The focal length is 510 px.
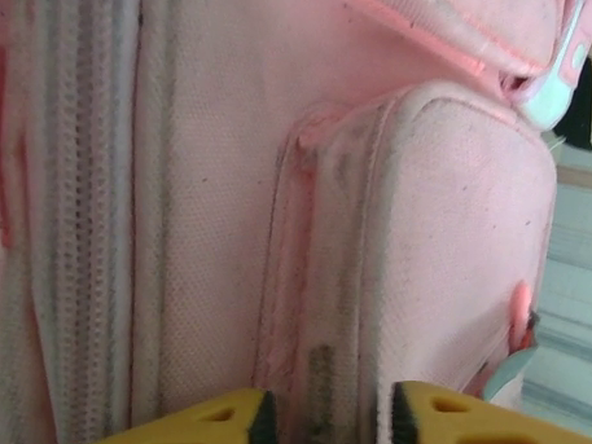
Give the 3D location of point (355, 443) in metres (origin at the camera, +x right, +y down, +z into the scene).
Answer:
(0.010, 0.039, 0.088)

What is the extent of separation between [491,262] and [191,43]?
0.13 meters

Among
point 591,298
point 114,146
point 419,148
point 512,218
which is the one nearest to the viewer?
point 114,146

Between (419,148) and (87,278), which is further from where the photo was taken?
(419,148)

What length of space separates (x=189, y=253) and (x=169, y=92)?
26 mm

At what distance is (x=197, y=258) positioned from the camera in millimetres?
86

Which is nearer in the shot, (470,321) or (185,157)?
(185,157)

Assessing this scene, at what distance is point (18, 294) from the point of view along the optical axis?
2.98 inches

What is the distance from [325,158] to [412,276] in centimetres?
3.9

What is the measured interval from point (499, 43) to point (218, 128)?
0.08 metres

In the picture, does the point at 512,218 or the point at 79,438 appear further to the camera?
the point at 512,218

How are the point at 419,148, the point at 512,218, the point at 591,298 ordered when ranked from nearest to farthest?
1. the point at 419,148
2. the point at 512,218
3. the point at 591,298

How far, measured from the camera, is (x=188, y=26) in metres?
0.08

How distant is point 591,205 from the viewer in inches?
26.30

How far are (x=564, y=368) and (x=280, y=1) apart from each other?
687mm

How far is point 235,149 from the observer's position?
89 millimetres

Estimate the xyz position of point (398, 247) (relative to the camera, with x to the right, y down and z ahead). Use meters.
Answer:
(0.021, 0.005, 0.105)

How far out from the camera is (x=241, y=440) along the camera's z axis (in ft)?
0.23

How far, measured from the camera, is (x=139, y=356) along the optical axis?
0.08 m

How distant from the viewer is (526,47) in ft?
0.46

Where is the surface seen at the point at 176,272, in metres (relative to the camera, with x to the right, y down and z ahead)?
(-0.019, 0.008, 0.083)

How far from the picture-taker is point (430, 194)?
114 millimetres

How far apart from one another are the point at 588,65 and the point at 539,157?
33.2 cm
